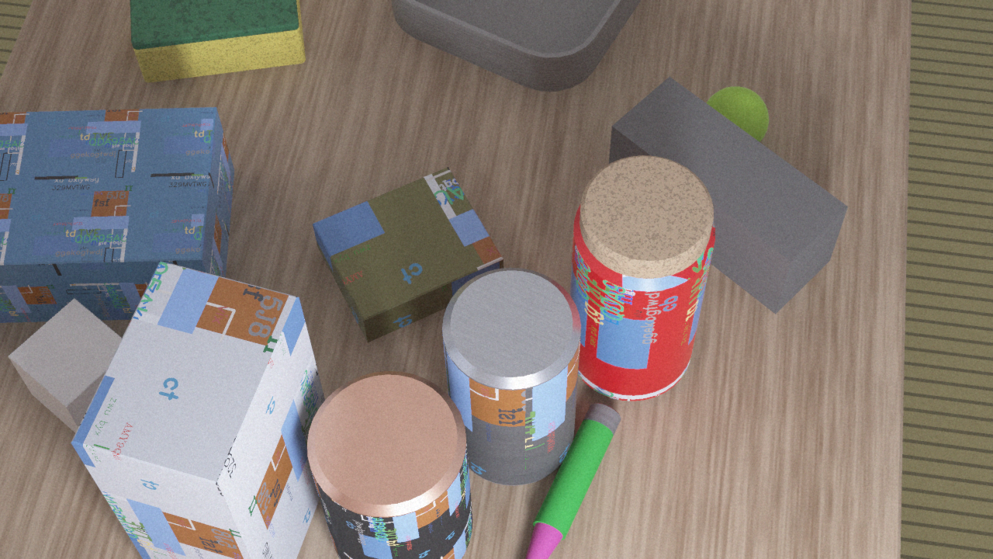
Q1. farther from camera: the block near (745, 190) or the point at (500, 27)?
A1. The point at (500, 27), by depth.

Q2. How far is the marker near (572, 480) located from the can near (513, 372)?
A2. That's roughly 10.9cm.

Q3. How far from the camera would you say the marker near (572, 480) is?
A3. 78.0cm or so.

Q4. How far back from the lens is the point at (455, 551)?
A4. The point at (455, 551) sits about 75.5cm away.

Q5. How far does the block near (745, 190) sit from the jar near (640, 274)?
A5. Close to 14.4cm.

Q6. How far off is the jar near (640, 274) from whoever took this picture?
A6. 70.7cm, roughly.

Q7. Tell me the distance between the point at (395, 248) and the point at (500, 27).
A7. Somewhere around 19.1cm.

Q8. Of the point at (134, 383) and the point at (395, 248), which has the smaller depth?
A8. The point at (134, 383) is the nearer one.

